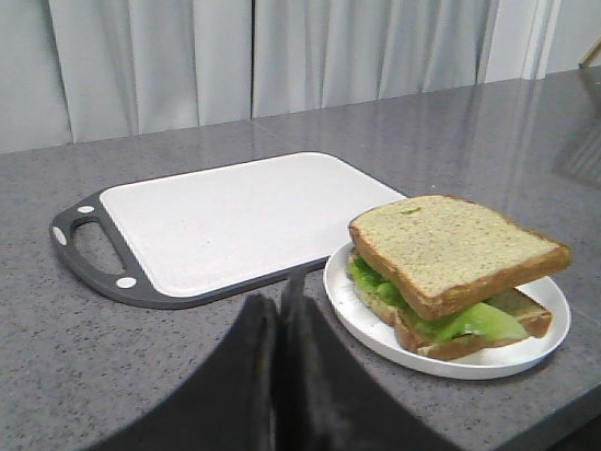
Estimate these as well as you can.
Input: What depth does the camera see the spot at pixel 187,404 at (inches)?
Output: Somewhere near 2.9 inches.
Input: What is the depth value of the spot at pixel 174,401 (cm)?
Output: 7.6 centimeters, roughly.
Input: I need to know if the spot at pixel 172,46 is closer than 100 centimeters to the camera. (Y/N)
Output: Y.
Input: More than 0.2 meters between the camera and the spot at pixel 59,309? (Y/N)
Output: Y.
